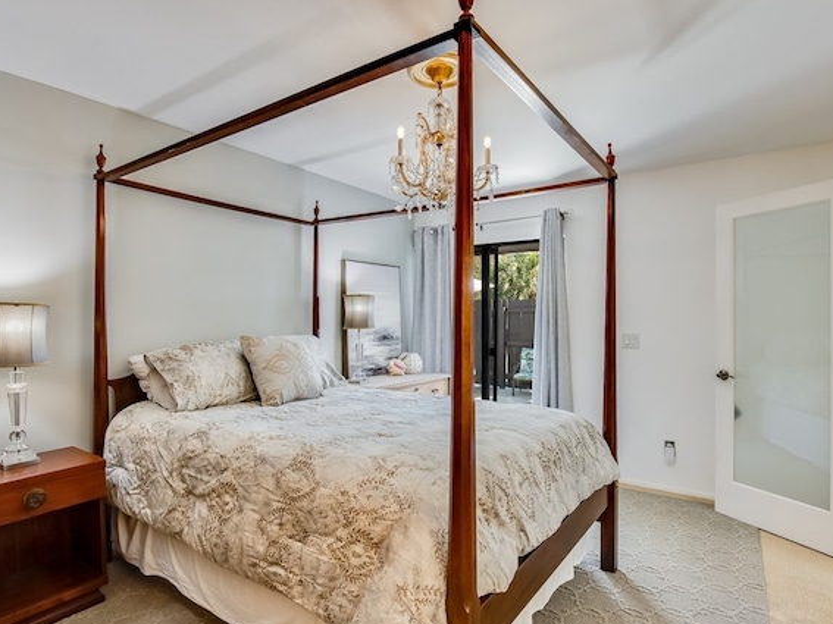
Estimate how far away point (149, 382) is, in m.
2.697
